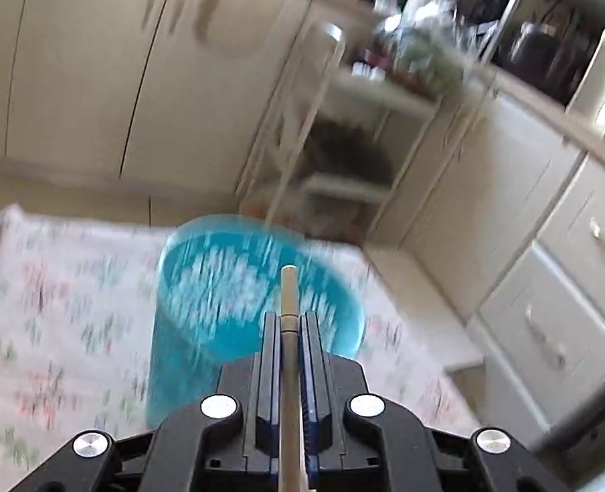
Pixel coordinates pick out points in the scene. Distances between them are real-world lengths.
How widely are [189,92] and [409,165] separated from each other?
648 mm

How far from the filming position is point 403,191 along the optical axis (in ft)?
3.798

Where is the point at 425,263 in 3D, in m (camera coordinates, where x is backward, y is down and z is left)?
(-1.070, 0.050, -0.328)

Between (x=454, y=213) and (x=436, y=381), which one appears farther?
(x=454, y=213)

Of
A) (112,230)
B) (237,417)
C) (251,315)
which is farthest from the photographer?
(112,230)

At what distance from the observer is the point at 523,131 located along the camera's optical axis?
0.810 m

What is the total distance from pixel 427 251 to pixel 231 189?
632mm

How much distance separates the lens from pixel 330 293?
0.288 m

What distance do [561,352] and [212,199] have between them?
1.067 m

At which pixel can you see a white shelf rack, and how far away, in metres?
[333, 159], 1.117 metres

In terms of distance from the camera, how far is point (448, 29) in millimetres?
890

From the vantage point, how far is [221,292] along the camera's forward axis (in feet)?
0.990

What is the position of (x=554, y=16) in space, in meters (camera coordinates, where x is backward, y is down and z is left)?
(-1.062, -0.768, -0.885)

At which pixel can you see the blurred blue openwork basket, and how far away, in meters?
(219, 295), 0.302 meters

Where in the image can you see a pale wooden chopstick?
(288,287)

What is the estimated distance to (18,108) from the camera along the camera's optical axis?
887 millimetres

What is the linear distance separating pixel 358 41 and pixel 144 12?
0.599 metres

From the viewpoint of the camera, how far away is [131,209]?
3.807ft

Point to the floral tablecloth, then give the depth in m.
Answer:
(51, 322), 0.320 m

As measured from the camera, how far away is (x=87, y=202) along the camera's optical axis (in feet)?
3.593

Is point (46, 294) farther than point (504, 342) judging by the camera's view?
No
